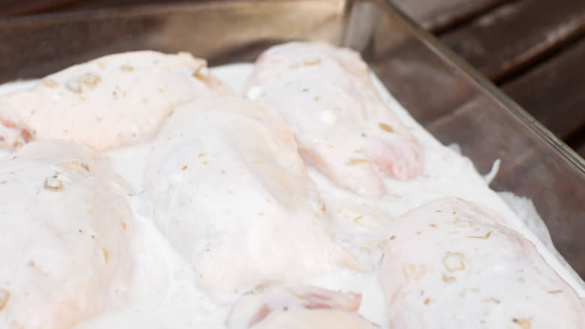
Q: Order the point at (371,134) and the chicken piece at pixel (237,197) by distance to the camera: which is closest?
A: The chicken piece at pixel (237,197).
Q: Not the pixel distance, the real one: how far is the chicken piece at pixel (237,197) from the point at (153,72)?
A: 0.125 m.
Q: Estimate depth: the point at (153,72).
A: 0.471 m.
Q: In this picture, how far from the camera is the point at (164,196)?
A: 0.402 m.
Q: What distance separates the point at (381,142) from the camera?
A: 0.457 m.
